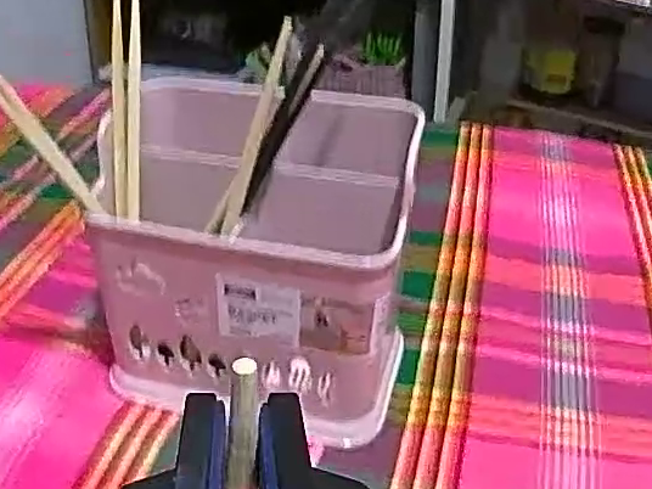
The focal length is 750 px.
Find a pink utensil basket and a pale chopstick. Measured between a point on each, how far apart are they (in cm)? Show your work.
Pink utensil basket: at (296, 294), depth ~ 32.1 cm
Pale chopstick: at (52, 152), depth ~ 31.9 cm
Difference in the image plane ~ 12.2 cm
Depth difference = 32.1 - 31.9 = 0.2 cm
Total distance = sqrt(difference in the image plane**2 + depth difference**2) = sqrt(12.2**2 + 0.2**2) = 12.2 cm
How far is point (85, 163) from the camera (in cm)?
62.4
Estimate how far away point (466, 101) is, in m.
1.528
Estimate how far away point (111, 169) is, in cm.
36.7
